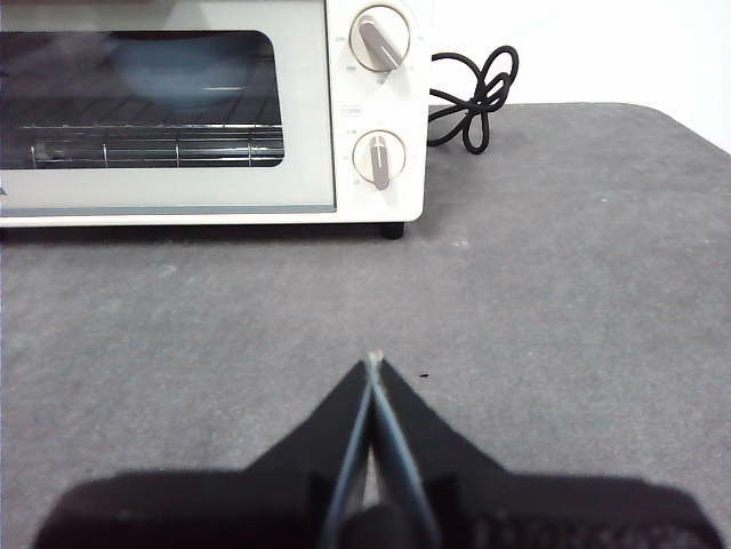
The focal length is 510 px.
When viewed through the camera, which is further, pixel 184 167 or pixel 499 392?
pixel 184 167

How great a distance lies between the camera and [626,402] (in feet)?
0.909

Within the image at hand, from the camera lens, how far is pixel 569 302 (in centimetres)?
34.9

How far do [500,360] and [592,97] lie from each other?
0.578 metres

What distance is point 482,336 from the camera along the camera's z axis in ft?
1.046

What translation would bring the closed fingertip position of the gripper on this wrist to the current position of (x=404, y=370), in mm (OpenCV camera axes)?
(17, 30, 161)

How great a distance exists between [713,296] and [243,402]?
31.8cm

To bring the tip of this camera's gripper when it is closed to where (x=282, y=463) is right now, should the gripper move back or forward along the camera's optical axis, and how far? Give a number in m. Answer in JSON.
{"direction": "back", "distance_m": 0.053}

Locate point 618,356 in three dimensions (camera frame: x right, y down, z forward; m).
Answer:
(0.144, 0.049, 0.306)

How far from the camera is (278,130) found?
348 mm

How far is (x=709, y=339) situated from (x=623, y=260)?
0.091 meters

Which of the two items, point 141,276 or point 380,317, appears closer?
point 380,317

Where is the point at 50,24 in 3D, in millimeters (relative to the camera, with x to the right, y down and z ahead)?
(-190, -145, 301)

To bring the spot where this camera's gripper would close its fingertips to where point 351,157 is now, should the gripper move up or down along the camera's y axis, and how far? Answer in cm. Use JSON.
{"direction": "up", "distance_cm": 10.6}

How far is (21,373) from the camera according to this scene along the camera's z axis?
0.946 ft

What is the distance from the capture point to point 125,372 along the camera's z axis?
0.953 ft

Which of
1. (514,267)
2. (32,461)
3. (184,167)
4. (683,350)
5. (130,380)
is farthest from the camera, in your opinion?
(514,267)

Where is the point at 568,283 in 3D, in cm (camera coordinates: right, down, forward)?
(13.8, 0.7, 36.8)

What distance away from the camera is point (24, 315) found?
33.0cm

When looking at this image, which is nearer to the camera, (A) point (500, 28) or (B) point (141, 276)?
(B) point (141, 276)

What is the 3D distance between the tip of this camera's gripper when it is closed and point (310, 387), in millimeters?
158

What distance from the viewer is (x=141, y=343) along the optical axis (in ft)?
1.019

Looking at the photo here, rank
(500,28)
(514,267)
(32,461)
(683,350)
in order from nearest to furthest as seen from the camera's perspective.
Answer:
1. (32,461)
2. (683,350)
3. (514,267)
4. (500,28)

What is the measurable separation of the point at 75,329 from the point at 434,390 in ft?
0.729

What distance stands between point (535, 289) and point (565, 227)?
0.338ft

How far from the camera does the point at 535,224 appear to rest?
0.440m

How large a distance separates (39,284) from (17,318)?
38mm
